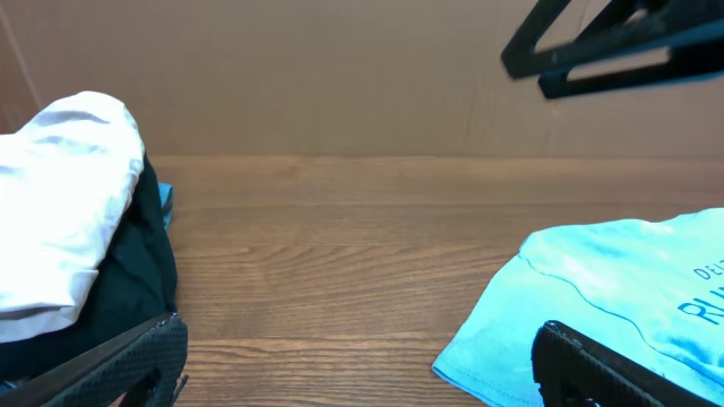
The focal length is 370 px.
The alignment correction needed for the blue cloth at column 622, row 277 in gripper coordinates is 26.3 centimetres right and 15.7 centimetres down.
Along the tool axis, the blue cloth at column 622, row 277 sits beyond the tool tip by 22.9 centimetres.
